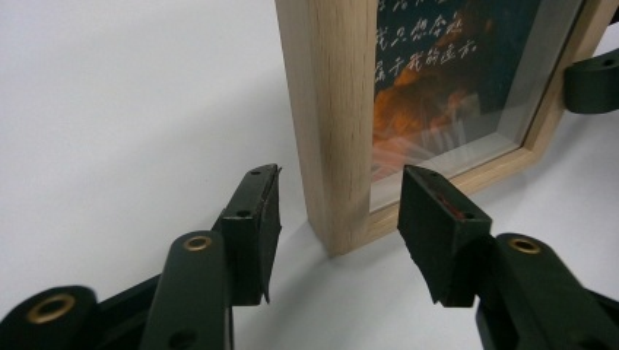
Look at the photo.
### Check whether the distance from the camera to the point at column 396, row 34 is below 20 cm.
A) Yes B) No
A

### The point at column 405, row 24 — depth?
A) 4 cm B) 15 cm C) 9 cm D) 6 cm
C

### What distance separates the point at column 396, row 220 from the camera?
A) 7 cm B) 13 cm
B

